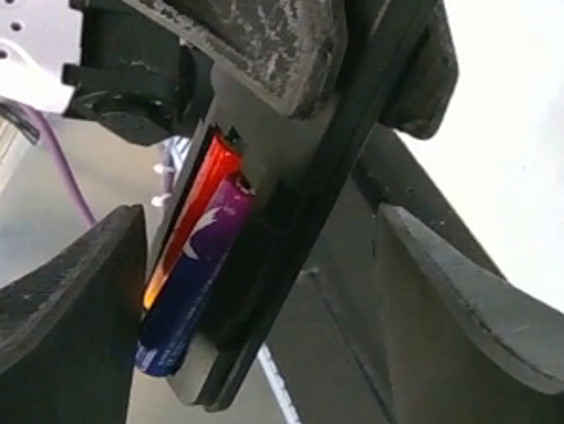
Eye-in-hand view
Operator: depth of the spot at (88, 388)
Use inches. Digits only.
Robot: 3.9
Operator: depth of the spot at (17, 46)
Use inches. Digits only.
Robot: 15.9
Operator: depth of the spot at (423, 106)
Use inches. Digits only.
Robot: 4.4
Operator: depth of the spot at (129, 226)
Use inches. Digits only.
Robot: 5.1
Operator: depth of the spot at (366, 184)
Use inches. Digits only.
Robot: 18.2
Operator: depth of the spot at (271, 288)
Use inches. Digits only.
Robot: 5.1
